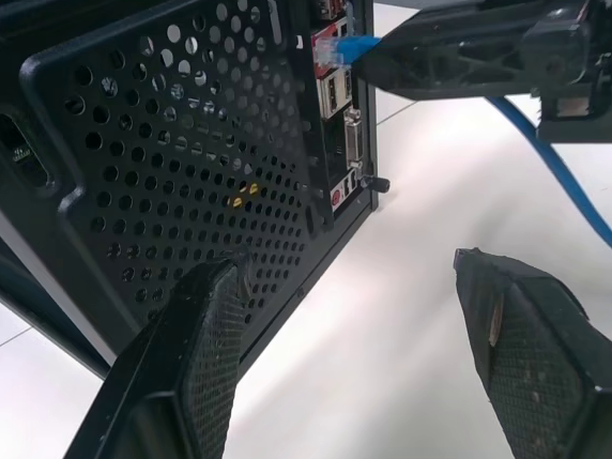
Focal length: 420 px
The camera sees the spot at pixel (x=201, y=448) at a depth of 7cm.
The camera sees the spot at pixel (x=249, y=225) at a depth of 19cm.
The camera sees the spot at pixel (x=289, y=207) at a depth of 21cm.
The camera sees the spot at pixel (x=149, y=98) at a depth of 12cm.
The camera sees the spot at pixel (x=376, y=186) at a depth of 28cm.
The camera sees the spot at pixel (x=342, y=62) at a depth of 18cm.
